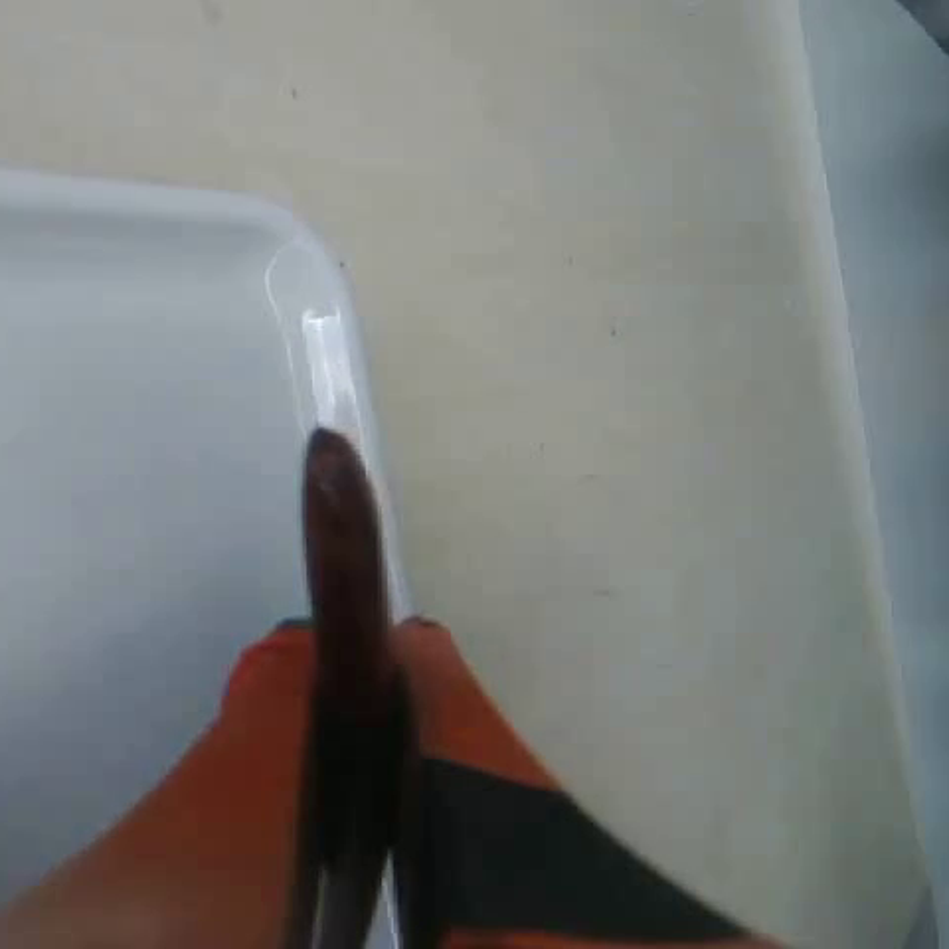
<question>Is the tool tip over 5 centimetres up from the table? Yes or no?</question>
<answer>Yes</answer>
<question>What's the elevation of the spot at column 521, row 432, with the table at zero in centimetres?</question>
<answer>It's 0.0 centimetres up.</answer>
